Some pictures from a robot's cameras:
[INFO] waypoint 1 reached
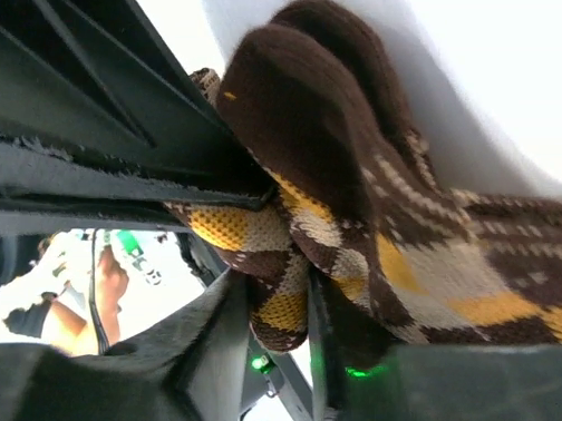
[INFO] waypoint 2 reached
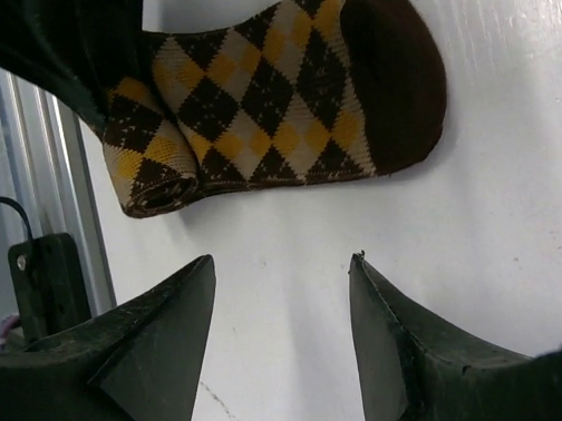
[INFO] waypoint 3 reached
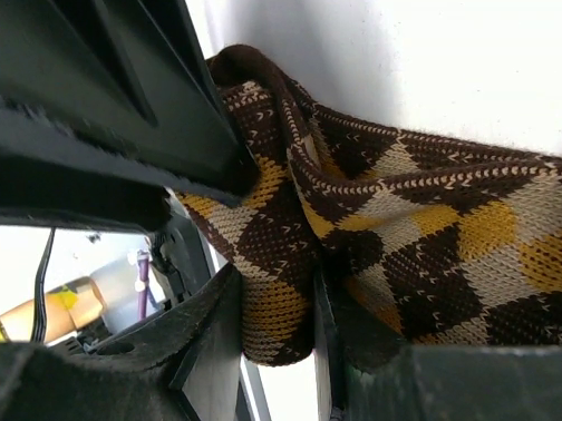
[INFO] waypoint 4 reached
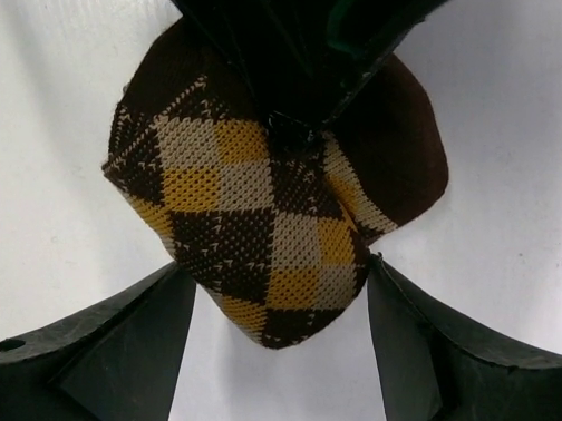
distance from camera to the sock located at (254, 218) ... 4.7 in
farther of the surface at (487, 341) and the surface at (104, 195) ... The surface at (104, 195)
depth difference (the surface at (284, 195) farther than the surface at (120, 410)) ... 1.3 in
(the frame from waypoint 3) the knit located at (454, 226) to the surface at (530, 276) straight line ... 0.7 in
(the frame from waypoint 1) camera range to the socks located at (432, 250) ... 2.6 in
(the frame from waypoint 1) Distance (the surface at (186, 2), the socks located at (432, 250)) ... 4.5 in
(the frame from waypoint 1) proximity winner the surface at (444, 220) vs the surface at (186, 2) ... The surface at (444, 220)
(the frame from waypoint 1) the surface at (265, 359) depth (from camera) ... 11.0 in
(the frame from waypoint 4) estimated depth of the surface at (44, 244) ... 7.0 in
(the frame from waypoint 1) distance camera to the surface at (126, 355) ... 2.7 in
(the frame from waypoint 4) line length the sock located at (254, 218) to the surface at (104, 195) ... 3.1 in
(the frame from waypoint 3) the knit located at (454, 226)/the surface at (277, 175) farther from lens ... The surface at (277, 175)
